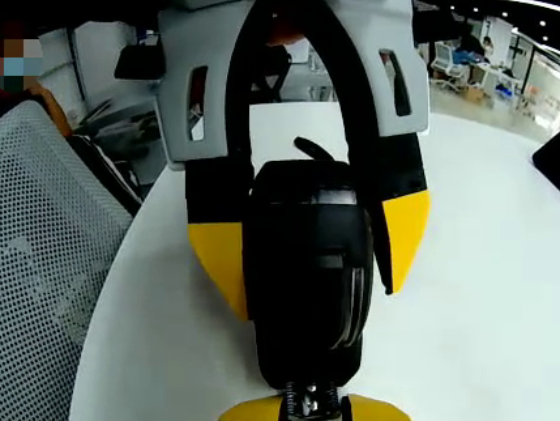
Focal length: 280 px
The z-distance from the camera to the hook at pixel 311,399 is 101 mm.
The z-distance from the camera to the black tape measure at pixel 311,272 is 83 mm.
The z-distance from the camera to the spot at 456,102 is 2685 mm.
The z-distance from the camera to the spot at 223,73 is 92 mm.
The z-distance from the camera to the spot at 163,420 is 104 mm.
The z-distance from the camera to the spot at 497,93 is 2819 mm.
